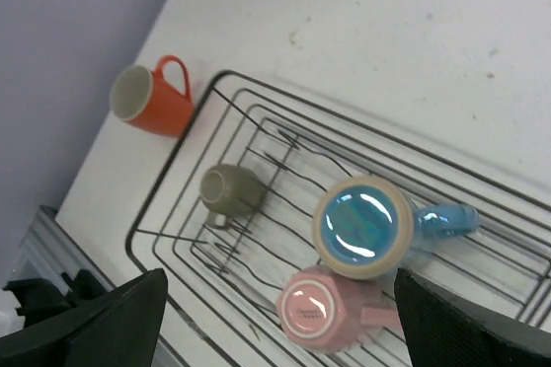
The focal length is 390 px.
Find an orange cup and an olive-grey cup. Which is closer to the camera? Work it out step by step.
Orange cup: at (150, 97), depth ≈ 51.0 cm
Olive-grey cup: at (229, 192), depth ≈ 44.8 cm
Comparison: 44.8 < 51.0
Answer: olive-grey cup
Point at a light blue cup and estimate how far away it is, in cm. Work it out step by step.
Pixel: (362, 228)
Endpoints: (369, 175), (407, 252)
Apparent span = √((407 − 369)² + (252 − 175)²) = 86 px
Real span ≈ 6.7 cm
Distance = focal length × real span / apparent span = 390 × 6.7 / 86 = 30.4 cm
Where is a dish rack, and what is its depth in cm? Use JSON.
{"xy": [255, 86], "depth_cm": 54.7}
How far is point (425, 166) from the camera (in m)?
0.42
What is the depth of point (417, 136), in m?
0.43
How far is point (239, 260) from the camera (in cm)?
50.6
